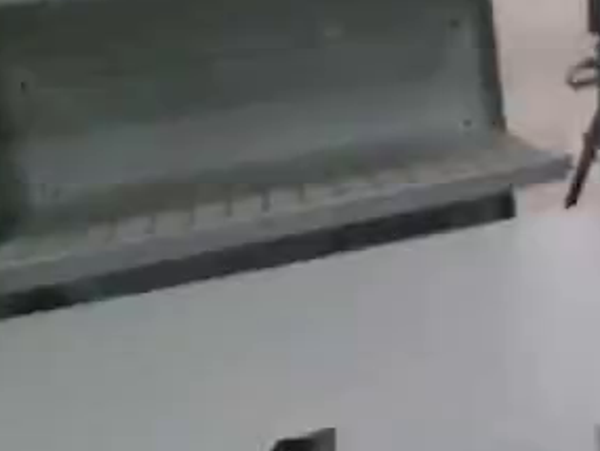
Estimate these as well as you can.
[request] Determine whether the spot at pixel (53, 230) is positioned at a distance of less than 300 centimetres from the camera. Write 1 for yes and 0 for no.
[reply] 1
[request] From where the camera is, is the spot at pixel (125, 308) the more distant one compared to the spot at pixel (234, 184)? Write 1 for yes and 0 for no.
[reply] 0
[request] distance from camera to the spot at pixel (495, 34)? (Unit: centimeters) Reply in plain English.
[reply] 133.7 centimetres or so.
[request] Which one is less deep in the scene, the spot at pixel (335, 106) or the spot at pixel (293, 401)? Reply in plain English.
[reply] Pretty sure it's the spot at pixel (293, 401).
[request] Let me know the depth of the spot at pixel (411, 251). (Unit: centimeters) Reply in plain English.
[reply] The camera is 58.3 centimetres from the spot at pixel (411, 251).
